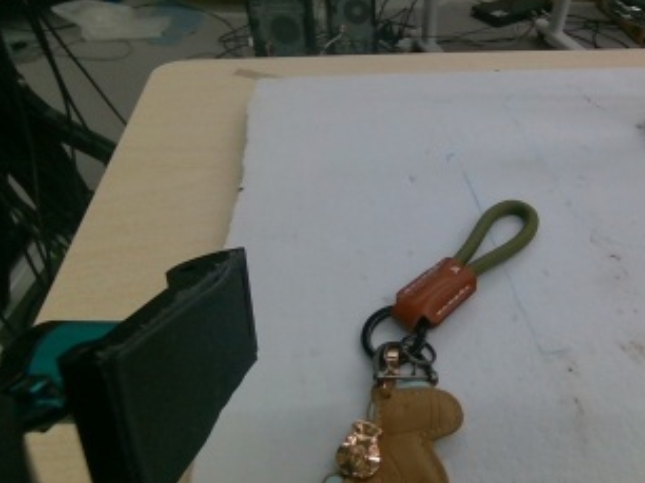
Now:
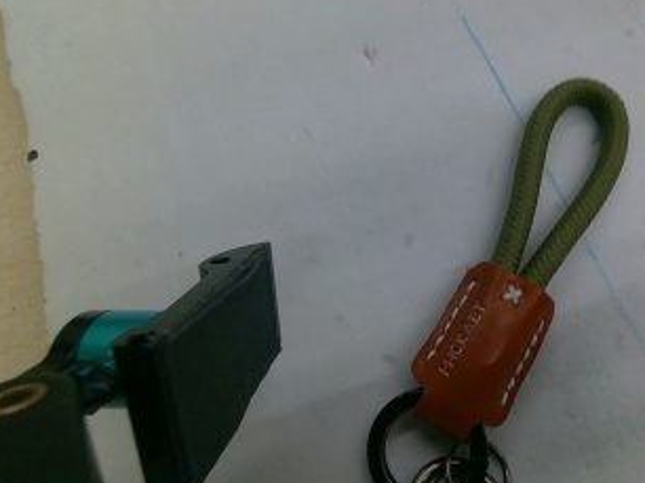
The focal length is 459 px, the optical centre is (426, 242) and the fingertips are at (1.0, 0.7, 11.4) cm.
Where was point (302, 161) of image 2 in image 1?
[366, 212]
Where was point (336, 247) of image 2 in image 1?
[372, 249]
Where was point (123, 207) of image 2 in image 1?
[275, 215]
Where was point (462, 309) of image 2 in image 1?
[427, 274]
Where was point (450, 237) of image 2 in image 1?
[432, 256]
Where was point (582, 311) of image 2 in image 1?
[497, 300]
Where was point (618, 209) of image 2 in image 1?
[528, 261]
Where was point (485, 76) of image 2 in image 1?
[468, 196]
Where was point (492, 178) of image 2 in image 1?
[460, 235]
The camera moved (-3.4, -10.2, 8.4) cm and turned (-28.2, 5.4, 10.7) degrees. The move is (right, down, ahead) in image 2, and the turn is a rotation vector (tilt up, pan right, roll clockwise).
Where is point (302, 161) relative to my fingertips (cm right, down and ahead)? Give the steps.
In image 1: (366, 212)
Lens distortion: small
Without the rotation = (366, 212) rotated by (28.2, -5.4, -10.7) degrees = (277, -26)
Parallax in y = -26 - 161 = -187 px
Pixels from centre = -26 - 242 = -268 px
Depth = (focal length · move down - pixels from centre · move ahead) / parallax = (459 · (-10.2) - (-268) · 8.4) / (-187) = (-4681.8 - (-2251.2)) / (-187) = -2430.6 / (-187) = 13.0 cm
Right of the camera = (x - centre x) · depth / focal length = (302 - 426) · 13.0 / 459 = -3.5 cm
Down from the camera = (y - centre y) · depth / focal length = (161 - 242) · 13.0 / 459 = -2.3 cm
Offset = (right, down, depth) - fingertips = (-3.5, -2.3, 13.0) - (1.0, 0.7, 11.4) = (-4.5, -3.0, 1.6) cm
Between the fingers? no
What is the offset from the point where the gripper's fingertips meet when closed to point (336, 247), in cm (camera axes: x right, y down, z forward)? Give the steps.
In image 1: (372, 249)
Lens distortion: small
Without the rotation = (372, 249) rotated by (28.2, -5.4, -10.7) degrees = (297, 21)
Parallax in y = 21 - 247 = -226 px
Pixels from centre = 21 - 242 = -221 px
Depth = (focal length · move down - pixels from centre · move ahead) / parallax = (459 · (-10.2) - (-221) · 8.4) / (-226) = (-4681.8 - (-1856.4)) / (-226) = -2825.4 / (-226) = 12.5 cm
Right of the camera = (x - centre x) · depth / focal length = (336 - 426) · 12.5 / 459 = -2.5 cm
Down from the camera = (y - centre y) · depth / focal length = (247 - 242) · 12.5 / 459 = 0.1 cm
Offset = (right, down, depth) - fingertips = (-2.5, 0.1, 12.5) - (1.0, 0.7, 11.4) = (-3.5, -0.6, 1.1) cm
Between the fingers? maybe
